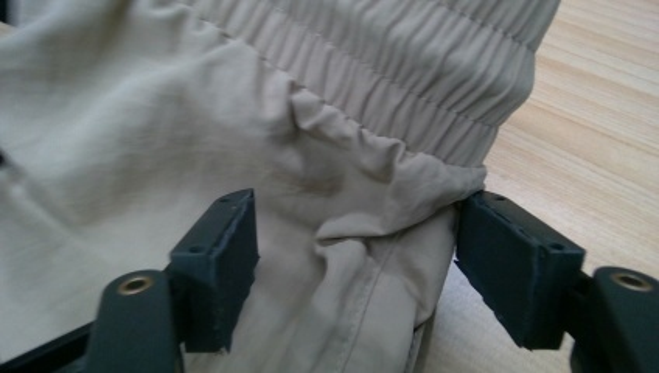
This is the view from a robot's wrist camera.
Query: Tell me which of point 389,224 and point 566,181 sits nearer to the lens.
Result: Point 389,224, by the look of it.
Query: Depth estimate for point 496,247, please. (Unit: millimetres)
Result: Point 496,247 sits about 78 millimetres away.
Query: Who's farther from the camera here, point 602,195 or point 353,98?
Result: Point 602,195 sits farther back.
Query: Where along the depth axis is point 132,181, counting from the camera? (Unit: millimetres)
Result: Estimated at 128 millimetres.
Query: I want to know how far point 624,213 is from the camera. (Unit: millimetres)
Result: The camera is 138 millimetres from point 624,213.
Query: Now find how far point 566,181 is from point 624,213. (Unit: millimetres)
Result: ~24 millimetres
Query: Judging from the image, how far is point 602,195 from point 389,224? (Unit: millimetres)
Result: Looks like 110 millimetres.
